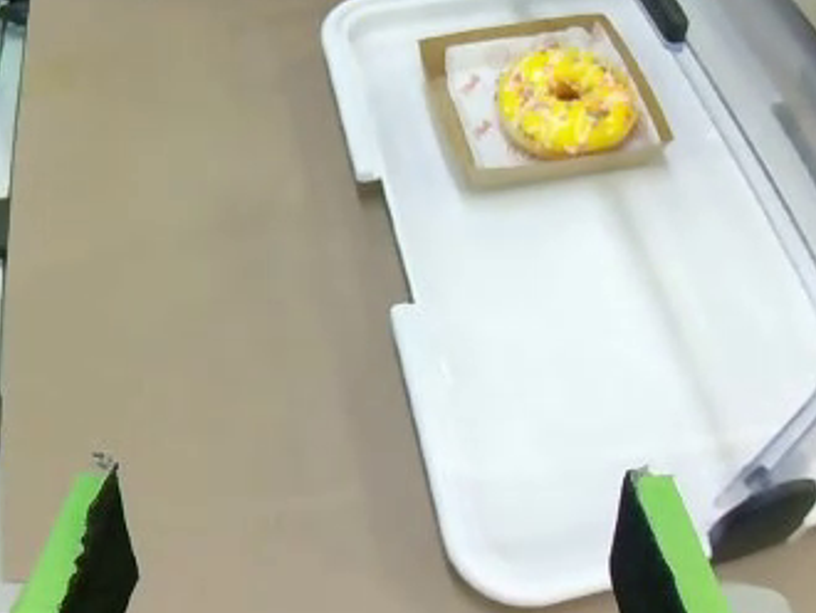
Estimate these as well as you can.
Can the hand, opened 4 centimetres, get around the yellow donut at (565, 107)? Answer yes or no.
No
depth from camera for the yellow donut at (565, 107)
About 57.3 centimetres
